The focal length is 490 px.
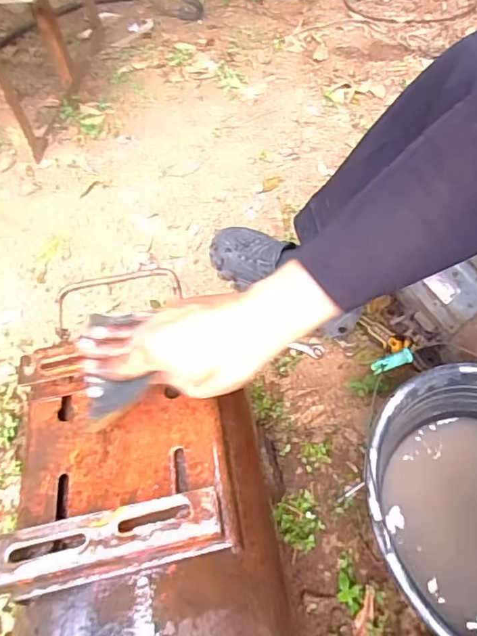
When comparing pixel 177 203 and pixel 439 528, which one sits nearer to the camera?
pixel 439 528

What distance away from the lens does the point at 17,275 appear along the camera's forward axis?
94.3cm

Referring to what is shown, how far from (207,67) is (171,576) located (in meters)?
1.189

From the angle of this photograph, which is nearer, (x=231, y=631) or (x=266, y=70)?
(x=231, y=631)

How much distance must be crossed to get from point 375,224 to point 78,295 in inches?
26.29

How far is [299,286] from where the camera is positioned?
38.4 centimetres

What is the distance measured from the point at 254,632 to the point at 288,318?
24.4 centimetres

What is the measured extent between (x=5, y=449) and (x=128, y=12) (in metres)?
1.276

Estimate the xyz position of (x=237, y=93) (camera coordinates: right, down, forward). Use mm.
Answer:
(-4, -580, 1184)

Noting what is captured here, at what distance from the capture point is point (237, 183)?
103.9 cm

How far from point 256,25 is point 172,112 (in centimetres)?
45.8

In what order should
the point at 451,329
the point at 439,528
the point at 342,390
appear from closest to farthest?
1. the point at 439,528
2. the point at 451,329
3. the point at 342,390

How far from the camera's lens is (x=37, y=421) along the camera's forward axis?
0.471 m

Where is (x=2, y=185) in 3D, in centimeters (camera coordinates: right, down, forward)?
(-50.6, -29.5, 105.3)

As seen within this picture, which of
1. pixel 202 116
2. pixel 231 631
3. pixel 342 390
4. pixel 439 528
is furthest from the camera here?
pixel 202 116

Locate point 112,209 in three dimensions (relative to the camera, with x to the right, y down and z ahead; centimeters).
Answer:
(-26.1, -23.6, 102.0)

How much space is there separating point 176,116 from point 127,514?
3.273ft

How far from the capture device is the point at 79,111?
3.775 feet

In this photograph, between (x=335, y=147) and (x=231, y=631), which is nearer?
(x=231, y=631)

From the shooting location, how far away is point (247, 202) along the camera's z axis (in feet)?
3.312

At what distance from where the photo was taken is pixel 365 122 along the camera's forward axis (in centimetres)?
109.2

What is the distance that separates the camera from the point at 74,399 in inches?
18.94

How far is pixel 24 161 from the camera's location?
1.077 metres
